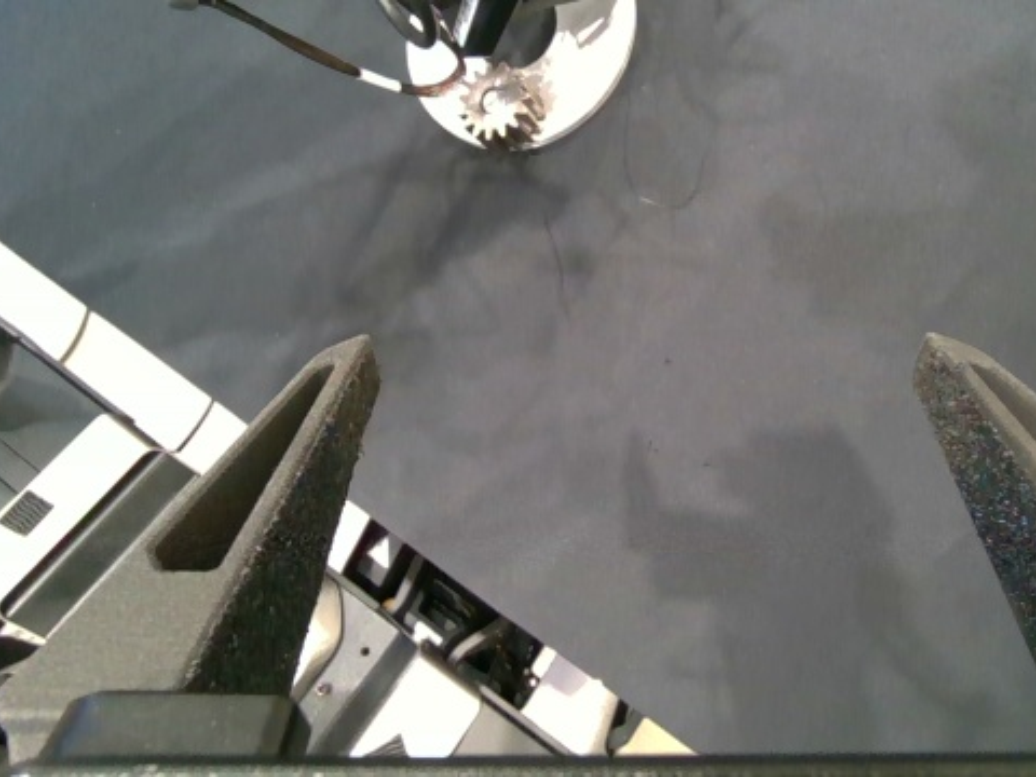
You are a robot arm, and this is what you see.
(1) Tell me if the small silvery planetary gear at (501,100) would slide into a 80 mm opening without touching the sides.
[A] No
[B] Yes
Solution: [B]
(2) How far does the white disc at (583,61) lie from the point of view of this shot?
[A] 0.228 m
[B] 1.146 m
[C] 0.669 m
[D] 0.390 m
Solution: [D]
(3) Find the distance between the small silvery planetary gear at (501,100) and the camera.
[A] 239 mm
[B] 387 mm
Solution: [B]
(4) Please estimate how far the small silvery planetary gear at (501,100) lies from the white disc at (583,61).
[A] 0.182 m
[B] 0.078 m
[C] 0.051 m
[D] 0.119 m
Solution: [C]
